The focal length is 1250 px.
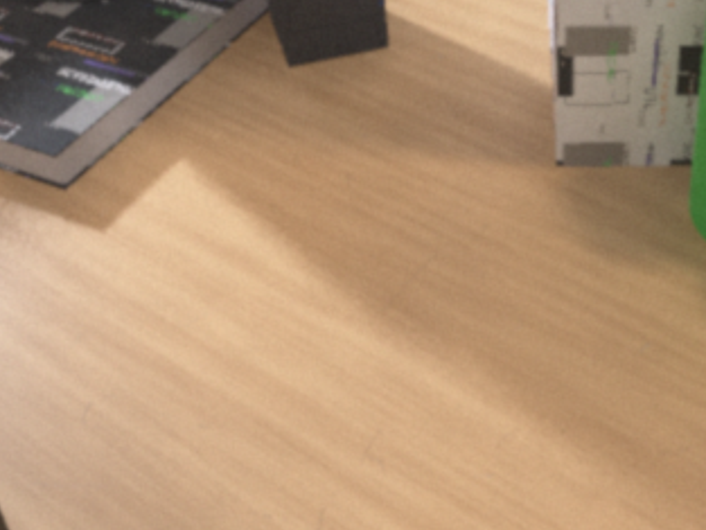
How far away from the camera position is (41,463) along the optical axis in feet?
1.28

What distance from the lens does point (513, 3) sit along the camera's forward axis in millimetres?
556

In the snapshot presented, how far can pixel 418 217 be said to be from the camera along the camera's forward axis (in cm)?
45.5

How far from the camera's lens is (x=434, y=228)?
1.474 ft

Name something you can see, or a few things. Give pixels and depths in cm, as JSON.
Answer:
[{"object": "book", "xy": [34, 55], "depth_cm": 52.6}]

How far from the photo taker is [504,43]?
53.3 centimetres
